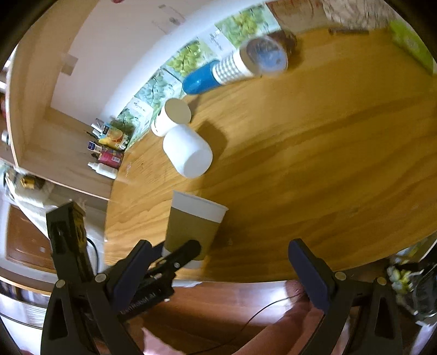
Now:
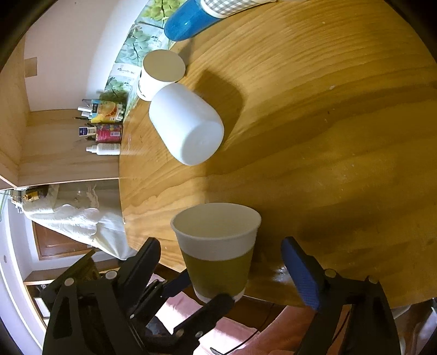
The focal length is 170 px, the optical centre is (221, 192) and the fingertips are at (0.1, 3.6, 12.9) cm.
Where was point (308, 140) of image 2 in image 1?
[261, 162]
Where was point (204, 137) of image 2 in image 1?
[201, 159]
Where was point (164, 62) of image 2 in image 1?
[179, 109]
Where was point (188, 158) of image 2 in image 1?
[187, 172]
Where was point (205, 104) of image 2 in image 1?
[203, 140]
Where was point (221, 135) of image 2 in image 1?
[210, 161]
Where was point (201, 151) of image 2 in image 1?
[196, 169]
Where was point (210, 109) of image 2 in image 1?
[206, 143]
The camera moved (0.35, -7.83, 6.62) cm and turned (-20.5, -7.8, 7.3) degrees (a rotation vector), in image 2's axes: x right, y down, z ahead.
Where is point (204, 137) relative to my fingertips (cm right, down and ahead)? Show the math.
Same point in image 1: (201, 159)
Lens distortion: small
With the camera's turn undone = (201, 159) rotated by (20.5, 7.8, -7.3) degrees = (214, 91)
Disparity in y = 91 - 137 = -46 px
Pixels from centre = 91 - 192 = -101 px
Depth = (focal length * move down - pixels from centre * move ahead) / disparity = (170 * (-7.83) - (-101) * 6.62) / (-46) = (-1331.1 - (-668.62)) / (-46) = -662.48 / (-46) = 14.4 cm
Right of the camera: about -1.5 cm
Down from the camera: about -4.9 cm
Offset = (right, down, depth) - fingertips = (-1.5, -4.9, 14.4) - (0.1, 3.6, 12.9) = (-1.6, -8.5, 1.5) cm
Between the fingers? no
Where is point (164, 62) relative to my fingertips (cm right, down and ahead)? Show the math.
Same point in image 1: (179, 109)
Lens distortion: too large to triangulate
Depth: about 19.2 cm
Right of the camera: about -8.8 cm
Down from the camera: about -20.1 cm
Offset = (right, down, depth) - fingertips = (-8.8, -20.1, 19.2) - (0.1, 3.6, 12.9) = (-8.9, -23.7, 6.3) cm
Between the fingers? no
